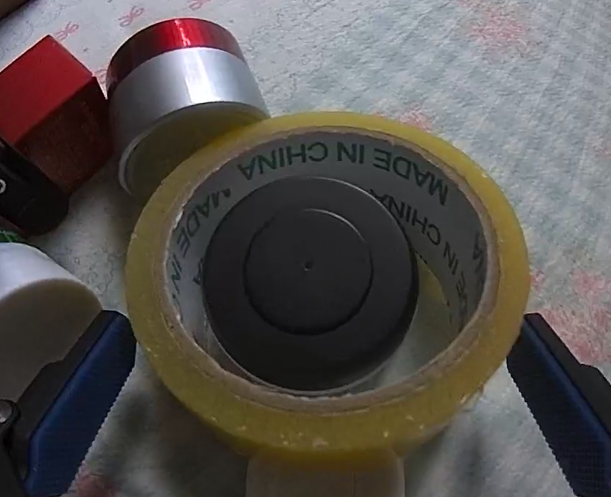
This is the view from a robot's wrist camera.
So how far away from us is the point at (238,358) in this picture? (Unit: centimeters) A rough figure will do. about 9 cm
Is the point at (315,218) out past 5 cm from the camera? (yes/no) yes
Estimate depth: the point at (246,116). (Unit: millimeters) about 120 mm
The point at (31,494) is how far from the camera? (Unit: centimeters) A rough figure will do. about 6 cm
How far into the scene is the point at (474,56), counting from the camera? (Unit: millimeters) about 184 mm
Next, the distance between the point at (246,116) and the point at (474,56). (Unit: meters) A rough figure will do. about 0.13 m
